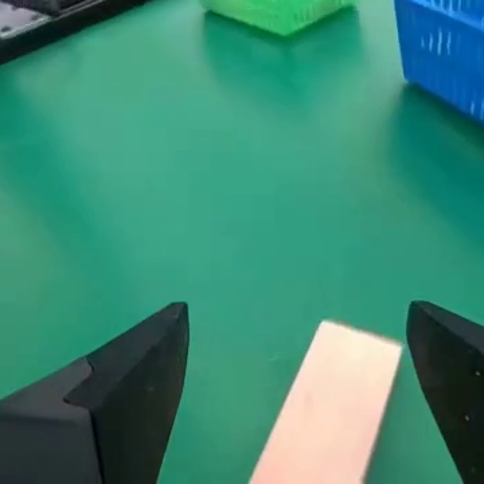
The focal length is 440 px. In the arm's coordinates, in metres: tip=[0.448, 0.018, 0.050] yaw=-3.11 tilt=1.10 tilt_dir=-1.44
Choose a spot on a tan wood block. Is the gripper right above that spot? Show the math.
Tan wood block: at (327, 401)
Where the gripper would land: (311, 389)
Gap right in the picture ≈ 0.005 m
Gap up in the picture ≈ -0.004 m
Picture right, in the arm's axes = (cos(yaw), sin(yaw)) = (cos(-3.11), sin(-3.11)) = (-1.000, -0.032)
Picture up, in the arm's axes = (-sin(yaw), cos(yaw)) = (0.032, -1.000)
Move = gap right × picture right + gap up × picture up = 0.005 × (-1.000, -0.032) + (-0.004) × (0.032, -1.000) = (-0.005, 0.004) m
New position = tip + move = (0.448, 0.018) + (-0.005, 0.004) = (0.443, 0.022) m
Distance to move = √((-0.005)² + 0.004²) = 0.006 m
Lined up (within 0.02 m)? 0.006 < 0.02, so yes
